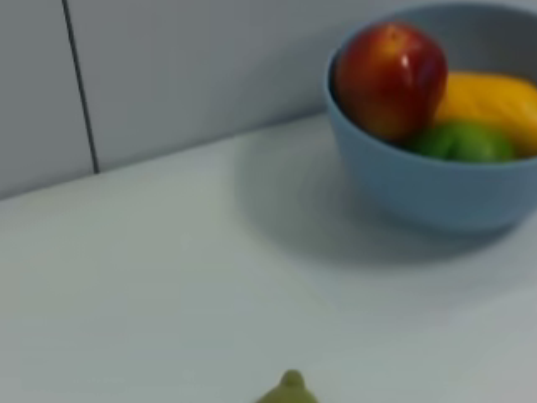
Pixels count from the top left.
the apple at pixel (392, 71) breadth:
7 cm
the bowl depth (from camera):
64 cm
